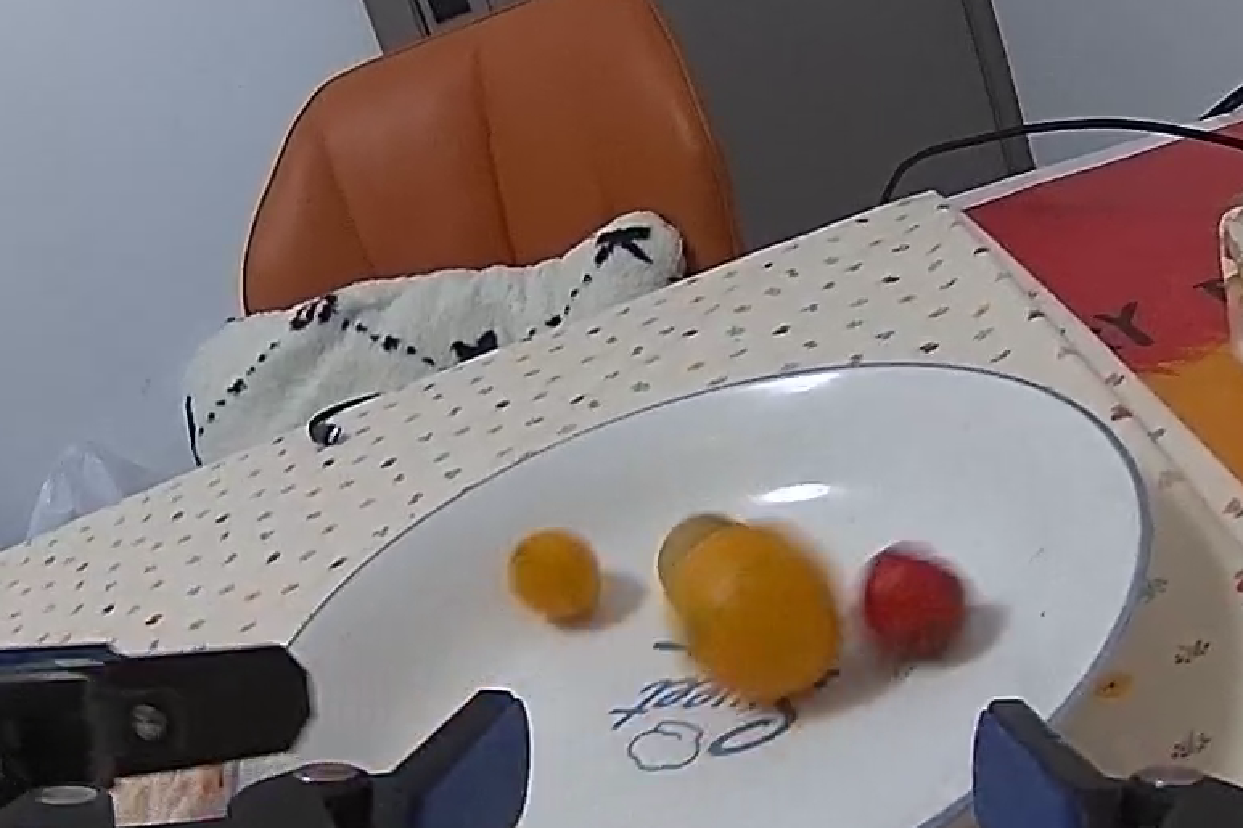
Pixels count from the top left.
Distance of the red fruit at (912, 600) from the lens? Answer in cm. No need to be exact. Leave out the unit.
26
Width across the small yellow fruit at (751, 600), please. Answer in cm. No need to be exact. Leave out the unit.
3
what is distance of the white bowl to the camera
Answer in cm. No need to be exact. Leave out the unit.
24
need width of the red fruit at (912, 600)
Answer in cm. No need to be exact. Leave out the unit.
2
